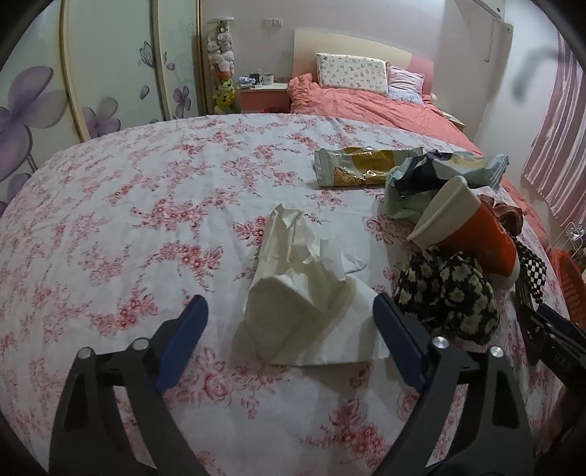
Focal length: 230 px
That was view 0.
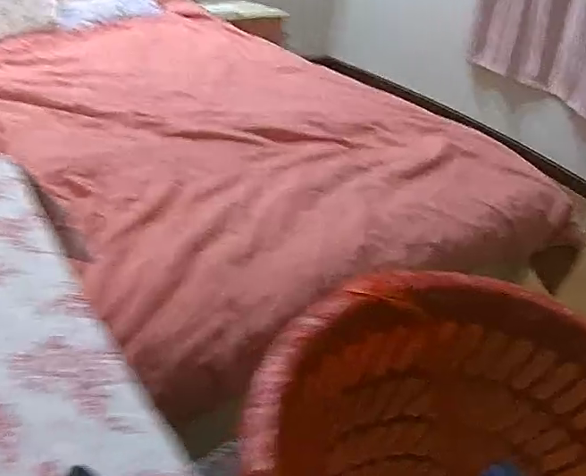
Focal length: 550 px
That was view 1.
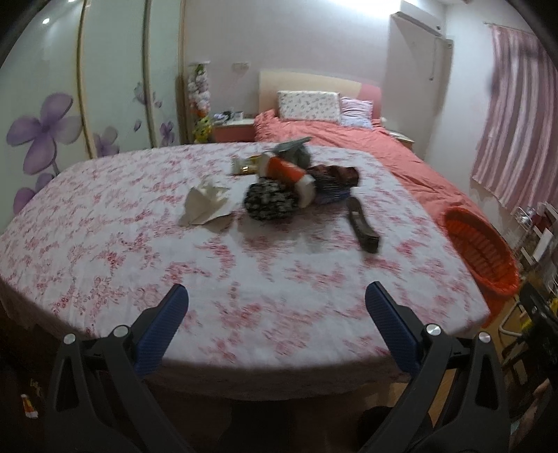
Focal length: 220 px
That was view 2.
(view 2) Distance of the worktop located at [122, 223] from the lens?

11.2 in

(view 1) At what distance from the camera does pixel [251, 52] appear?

65.2 in

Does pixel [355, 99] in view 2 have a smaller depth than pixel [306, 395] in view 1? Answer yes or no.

no

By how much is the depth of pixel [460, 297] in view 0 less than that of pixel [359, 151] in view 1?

39.1 in

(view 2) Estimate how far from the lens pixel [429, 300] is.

8.1 in

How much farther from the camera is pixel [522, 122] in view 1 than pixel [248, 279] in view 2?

85.0 in

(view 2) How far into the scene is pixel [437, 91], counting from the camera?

77.2 in

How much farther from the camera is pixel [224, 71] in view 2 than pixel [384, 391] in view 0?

67.8 in

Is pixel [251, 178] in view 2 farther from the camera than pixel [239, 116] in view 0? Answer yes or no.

yes

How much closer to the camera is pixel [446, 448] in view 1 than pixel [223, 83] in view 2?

59.4 in

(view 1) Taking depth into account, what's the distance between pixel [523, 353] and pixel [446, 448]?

4.3 in

